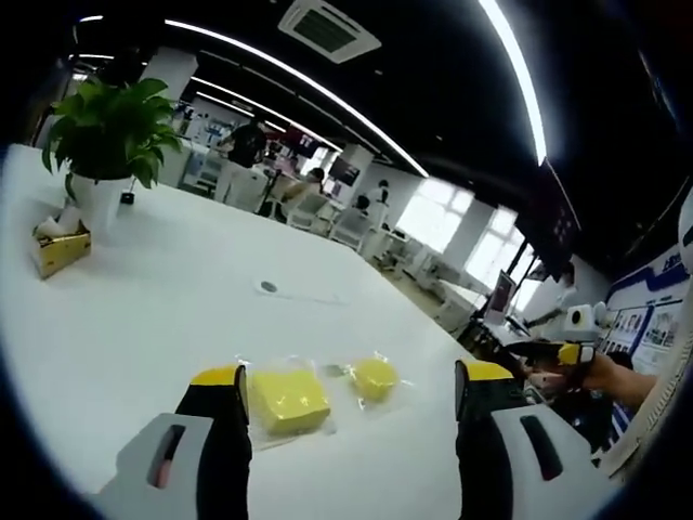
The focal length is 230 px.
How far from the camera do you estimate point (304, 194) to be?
256.4 centimetres

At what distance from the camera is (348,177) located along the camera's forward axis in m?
3.785

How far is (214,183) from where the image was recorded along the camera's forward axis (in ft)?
7.931

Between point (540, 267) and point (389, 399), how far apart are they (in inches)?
70.82

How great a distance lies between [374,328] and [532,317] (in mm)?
4509

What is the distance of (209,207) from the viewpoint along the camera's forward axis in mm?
741

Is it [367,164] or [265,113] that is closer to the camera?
[265,113]

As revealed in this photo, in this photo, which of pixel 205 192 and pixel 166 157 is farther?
pixel 205 192

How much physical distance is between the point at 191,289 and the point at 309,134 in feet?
11.001

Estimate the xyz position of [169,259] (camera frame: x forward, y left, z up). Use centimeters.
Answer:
(36.4, 37.5, 0.1)

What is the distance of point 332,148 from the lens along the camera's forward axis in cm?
644.9

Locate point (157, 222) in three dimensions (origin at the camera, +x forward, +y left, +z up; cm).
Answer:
(43.8, 51.0, 9.9)

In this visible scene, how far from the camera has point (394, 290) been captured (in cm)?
102.8

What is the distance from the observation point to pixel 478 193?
481.8cm

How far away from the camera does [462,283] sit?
4554mm

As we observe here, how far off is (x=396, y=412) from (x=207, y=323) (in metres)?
0.350

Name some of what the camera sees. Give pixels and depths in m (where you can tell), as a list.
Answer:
- potted plant (108,135)
- white table (141,325)
- square block (287,399): 0.223 m
- small yellow box (60,249)
- round block (374,377): 0.344 m

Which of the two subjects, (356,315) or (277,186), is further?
(277,186)
